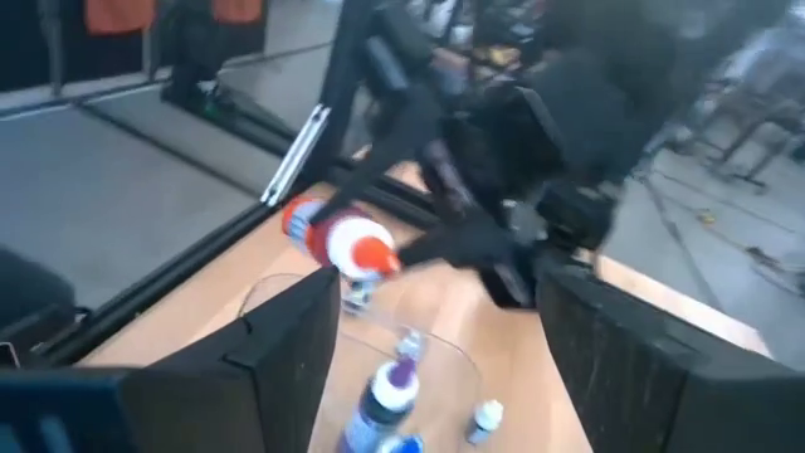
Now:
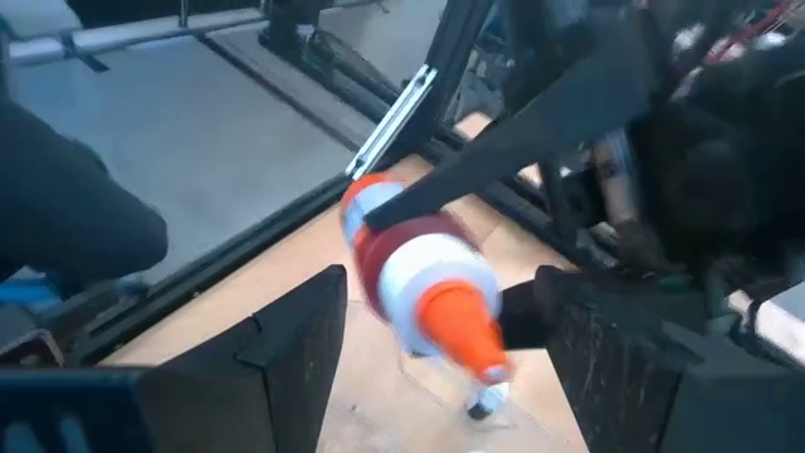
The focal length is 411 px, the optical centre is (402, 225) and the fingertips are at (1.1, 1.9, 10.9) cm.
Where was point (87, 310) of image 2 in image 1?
[39, 330]
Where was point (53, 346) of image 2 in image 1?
[15, 358]
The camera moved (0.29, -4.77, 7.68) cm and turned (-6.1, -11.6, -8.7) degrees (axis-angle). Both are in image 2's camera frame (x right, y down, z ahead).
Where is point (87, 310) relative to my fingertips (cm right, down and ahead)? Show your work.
Match in image 1: (39, 330)
Lens distortion: small
Without the rotation = (39, 330) rotated by (6.1, 11.6, 8.7) degrees = (163, 232)
Parallax in y = 232 - 310 = -78 px
Pixels from centre = 232 - 225 = 7 px
Depth = (focal length * move down - pixels from centre * move ahead) / parallax = (411 * (-4.77) - 7 * 7.68) / (-78) = (-1960.47 - 53.76) / (-78) = -2014.23 / (-78) = 25.8 cm
Right of the camera ~ -20.1 cm
Down from the camera ~ 5.4 cm
Offset = (right, down, depth) - fingertips = (-20.1, 5.4, 25.8) - (1.1, 1.9, 10.9) = (-21.2, 3.5, 14.9) cm
Between the fingers? no
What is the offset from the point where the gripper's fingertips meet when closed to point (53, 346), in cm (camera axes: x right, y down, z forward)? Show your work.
Match in image 1: (15, 358)
Lens distortion: small
Without the rotation = (15, 358) rotated by (6.1, 11.6, 8.7) degrees = (144, 251)
Parallax in y = 251 - 346 = -95 px
Pixels from centre = 251 - 225 = 26 px
Depth = (focal length * move down - pixels from centre * move ahead) / parallax = (411 * (-4.77) - 26 * 7.68) / (-95) = (-1960.47 - 199.68) / (-95) = -2160.15 / (-95) = 22.7 cm
Right of the camera ~ -19.6 cm
Down from the camera ~ 6.8 cm
Offset = (right, down, depth) - fingertips = (-19.6, 6.8, 22.7) - (1.1, 1.9, 10.9) = (-20.7, 4.9, 11.8) cm
Between the fingers? no
